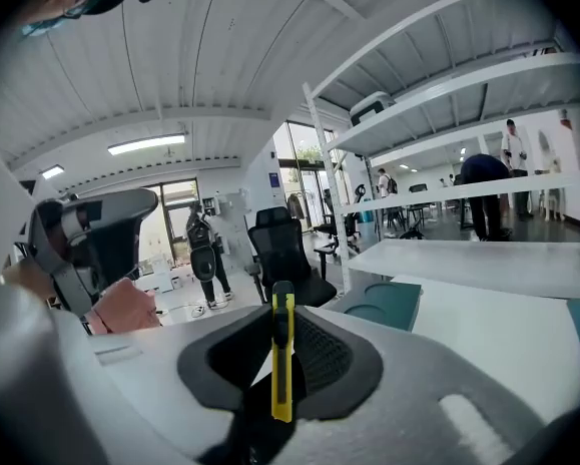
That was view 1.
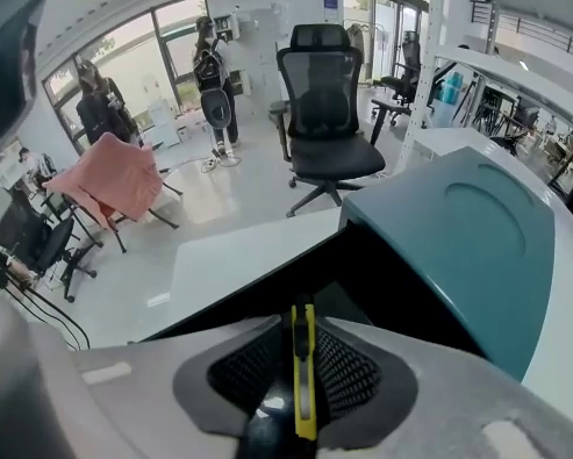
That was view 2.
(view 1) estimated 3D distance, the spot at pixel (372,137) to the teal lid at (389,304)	0.93 m
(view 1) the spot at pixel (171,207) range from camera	3.03 m
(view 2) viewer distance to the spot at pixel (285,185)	1.53 m
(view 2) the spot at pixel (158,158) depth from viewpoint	2.53 m
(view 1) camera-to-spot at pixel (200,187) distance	3.13 m
